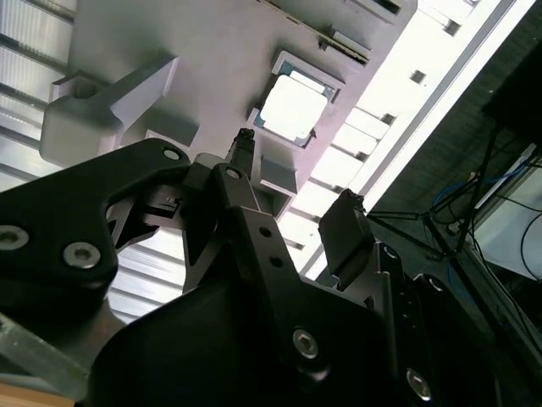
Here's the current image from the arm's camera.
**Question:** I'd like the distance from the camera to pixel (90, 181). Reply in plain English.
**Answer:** Measured from the camera, pixel (90, 181) is 8.2 cm away.

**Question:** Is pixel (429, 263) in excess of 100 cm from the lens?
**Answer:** Yes

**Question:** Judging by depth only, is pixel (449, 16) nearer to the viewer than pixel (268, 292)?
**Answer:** No

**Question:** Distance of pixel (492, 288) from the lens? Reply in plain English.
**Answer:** From the look of it, pixel (492, 288) is 102.4 cm from the camera.

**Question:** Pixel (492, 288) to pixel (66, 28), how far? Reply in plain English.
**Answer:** The direct distance between pixel (492, 288) and pixel (66, 28) works out to 120.9 cm.

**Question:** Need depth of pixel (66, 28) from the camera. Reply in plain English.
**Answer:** Pixel (66, 28) lies at roughly 25.0 cm from the camera.

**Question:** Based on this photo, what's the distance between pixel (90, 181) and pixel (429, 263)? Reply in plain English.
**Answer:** Taking depth into account, pixel (90, 181) and pixel (429, 263) are 165.1 cm apart.

